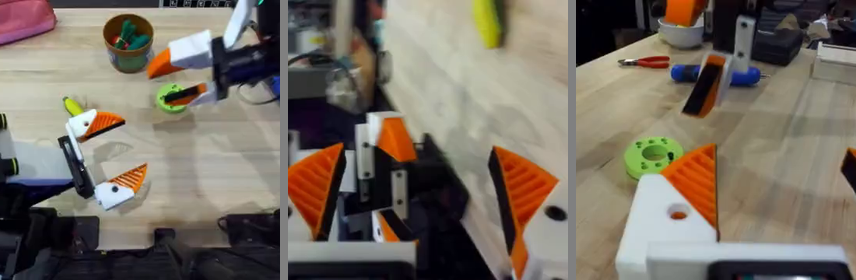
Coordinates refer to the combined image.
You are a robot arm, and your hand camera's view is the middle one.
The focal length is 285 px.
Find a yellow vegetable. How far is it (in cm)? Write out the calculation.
Location: (488, 22)
Opposite edges: (476, 26), (498, 20)
Size in pixels = √((498 - 476)² + (26 - 20)²) = 23 px
True size ≈ 2.8 cm
Distance from the camera = focal length × true size / size in pixels = 285 × 2.8 / 23 = 34.7 cm
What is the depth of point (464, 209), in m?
0.507
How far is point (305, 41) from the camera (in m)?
3.970
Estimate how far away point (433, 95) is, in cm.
60.2
